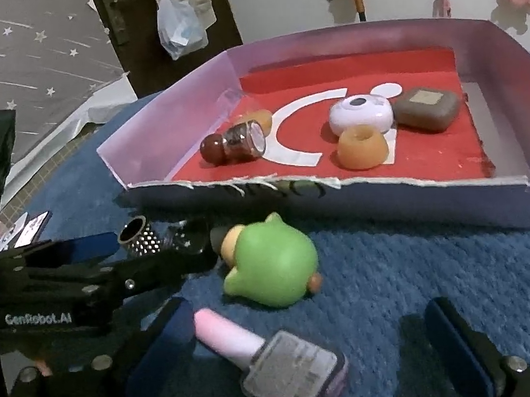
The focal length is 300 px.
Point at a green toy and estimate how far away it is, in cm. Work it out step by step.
Pixel: (271, 257)
Edge pixels: (230, 270), (316, 251)
Size in the image = √((316 − 230)² + (270 − 251)²) = 88 px
Real size ≈ 4.1 cm
Distance = focal length × real size / size in the image = 300 × 4.1 / 88 = 14.0 cm
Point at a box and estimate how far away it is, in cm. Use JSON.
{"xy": [529, 126], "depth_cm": 15.7}
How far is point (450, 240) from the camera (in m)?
0.14
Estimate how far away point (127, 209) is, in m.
0.25
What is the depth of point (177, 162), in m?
0.28
